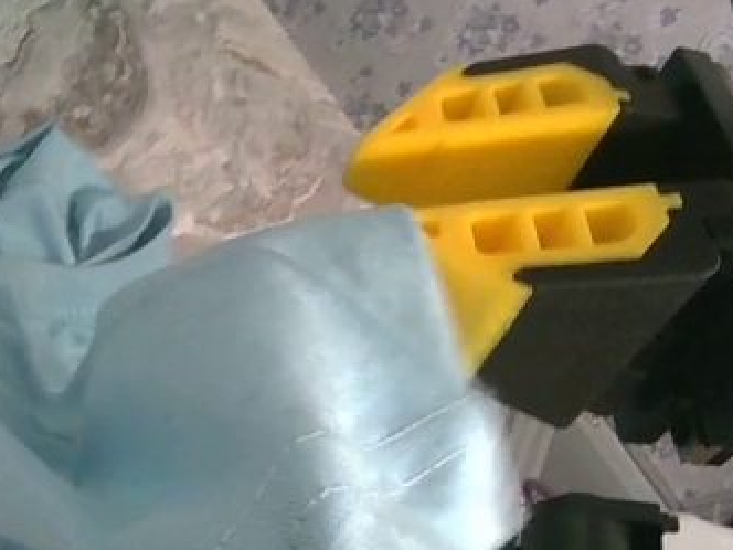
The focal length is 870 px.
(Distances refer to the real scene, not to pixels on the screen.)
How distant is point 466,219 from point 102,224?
282mm

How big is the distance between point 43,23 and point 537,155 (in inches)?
13.99

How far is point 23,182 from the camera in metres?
0.389

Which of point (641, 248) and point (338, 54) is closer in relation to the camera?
point (641, 248)

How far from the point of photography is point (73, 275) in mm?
390

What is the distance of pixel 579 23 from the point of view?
0.626 metres

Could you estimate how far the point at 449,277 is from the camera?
0.173 meters

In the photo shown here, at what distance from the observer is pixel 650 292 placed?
17.1cm

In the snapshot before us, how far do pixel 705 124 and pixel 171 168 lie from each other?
1.156ft

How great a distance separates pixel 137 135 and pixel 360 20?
0.857 ft

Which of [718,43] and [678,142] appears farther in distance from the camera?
[718,43]

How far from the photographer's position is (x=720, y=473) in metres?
0.778

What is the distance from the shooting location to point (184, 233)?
48.8 centimetres

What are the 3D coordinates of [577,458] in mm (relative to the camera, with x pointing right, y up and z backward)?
(173, -152, -721)

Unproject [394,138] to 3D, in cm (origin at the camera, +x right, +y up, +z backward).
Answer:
(0.6, 3.1, -20.2)

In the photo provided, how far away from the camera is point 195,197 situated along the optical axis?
1.654 ft

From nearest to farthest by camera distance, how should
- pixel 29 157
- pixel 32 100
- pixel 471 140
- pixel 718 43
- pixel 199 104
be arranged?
pixel 471 140 → pixel 29 157 → pixel 32 100 → pixel 199 104 → pixel 718 43

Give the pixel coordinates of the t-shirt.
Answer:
[241,442]
